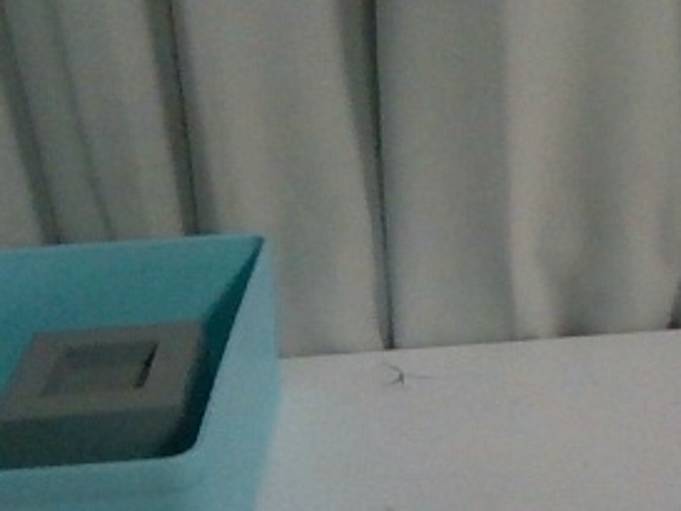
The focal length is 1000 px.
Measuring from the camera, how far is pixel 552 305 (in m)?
0.684

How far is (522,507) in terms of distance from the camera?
519 mm

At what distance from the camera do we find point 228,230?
643 millimetres

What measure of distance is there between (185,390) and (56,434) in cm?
6.3

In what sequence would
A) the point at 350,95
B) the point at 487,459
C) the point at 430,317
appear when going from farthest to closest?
1. the point at 430,317
2. the point at 350,95
3. the point at 487,459

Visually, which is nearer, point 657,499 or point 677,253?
point 657,499

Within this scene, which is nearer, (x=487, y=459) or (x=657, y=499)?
(x=657, y=499)

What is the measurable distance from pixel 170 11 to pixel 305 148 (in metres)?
0.106

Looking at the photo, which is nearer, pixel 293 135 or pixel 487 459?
pixel 487 459

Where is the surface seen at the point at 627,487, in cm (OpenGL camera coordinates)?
(15.7, -12.7, -52.4)

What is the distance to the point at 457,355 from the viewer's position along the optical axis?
674 mm

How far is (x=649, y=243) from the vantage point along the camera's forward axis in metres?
0.653

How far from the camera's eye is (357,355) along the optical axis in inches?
27.08

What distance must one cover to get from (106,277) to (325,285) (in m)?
0.136

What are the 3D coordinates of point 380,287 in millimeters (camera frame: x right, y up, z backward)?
(28, -22, -679)

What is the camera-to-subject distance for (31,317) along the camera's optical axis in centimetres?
65.2

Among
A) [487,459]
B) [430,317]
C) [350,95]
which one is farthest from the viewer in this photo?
[430,317]

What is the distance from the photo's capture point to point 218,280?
24.99 inches

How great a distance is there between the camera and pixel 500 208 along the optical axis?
63.1 cm

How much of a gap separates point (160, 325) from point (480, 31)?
0.796 feet

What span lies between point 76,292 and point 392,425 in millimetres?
210

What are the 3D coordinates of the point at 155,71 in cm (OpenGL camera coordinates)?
(-10.3, 10.4, -61.4)

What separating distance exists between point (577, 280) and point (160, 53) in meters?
0.300
